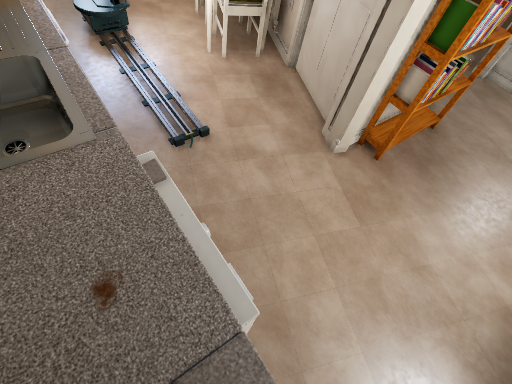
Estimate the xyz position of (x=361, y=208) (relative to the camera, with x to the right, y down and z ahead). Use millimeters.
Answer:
(711, 111, 2015)

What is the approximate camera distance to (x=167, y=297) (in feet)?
2.09

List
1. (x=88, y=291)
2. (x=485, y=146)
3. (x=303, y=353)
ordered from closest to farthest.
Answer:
1. (x=88, y=291)
2. (x=303, y=353)
3. (x=485, y=146)

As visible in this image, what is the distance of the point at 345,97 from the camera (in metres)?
2.05

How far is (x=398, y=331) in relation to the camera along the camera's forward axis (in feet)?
5.18

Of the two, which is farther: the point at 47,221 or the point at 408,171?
the point at 408,171

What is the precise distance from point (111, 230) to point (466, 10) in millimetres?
1905

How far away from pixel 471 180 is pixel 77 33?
356.1cm

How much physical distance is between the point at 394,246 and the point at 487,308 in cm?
59.3

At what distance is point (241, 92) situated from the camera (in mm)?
2542

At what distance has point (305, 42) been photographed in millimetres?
2609

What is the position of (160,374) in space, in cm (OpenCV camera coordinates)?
(-17.8, 34.0, 55.8)

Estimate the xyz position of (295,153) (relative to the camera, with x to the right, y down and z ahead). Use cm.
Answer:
(29.3, -28.6, 222.1)

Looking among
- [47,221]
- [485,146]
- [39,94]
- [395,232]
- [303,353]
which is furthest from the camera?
[485,146]

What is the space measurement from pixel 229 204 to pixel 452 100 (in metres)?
2.00

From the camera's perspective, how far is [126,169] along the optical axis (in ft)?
2.66

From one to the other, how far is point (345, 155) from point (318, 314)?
1219mm

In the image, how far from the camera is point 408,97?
1.94m

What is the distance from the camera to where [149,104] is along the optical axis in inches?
88.25

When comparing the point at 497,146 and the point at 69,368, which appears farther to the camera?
the point at 497,146

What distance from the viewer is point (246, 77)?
8.775 ft

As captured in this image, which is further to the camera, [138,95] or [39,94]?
[138,95]

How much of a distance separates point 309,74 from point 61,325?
100.55 inches
